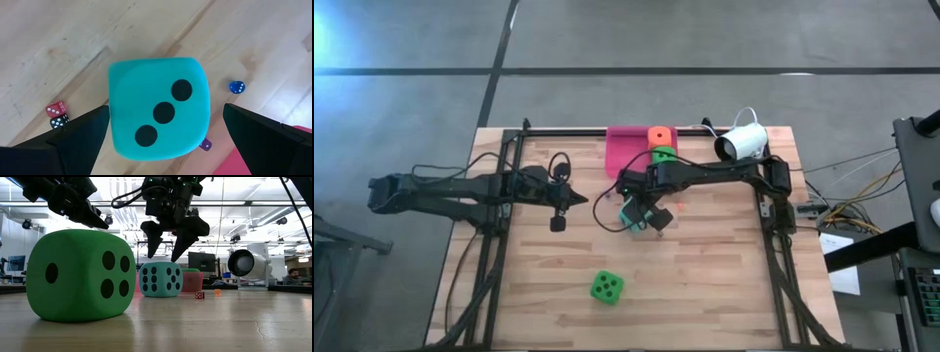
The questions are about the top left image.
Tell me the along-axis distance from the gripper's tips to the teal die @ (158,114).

The teal die @ (158,114) is 0.007 m ahead.

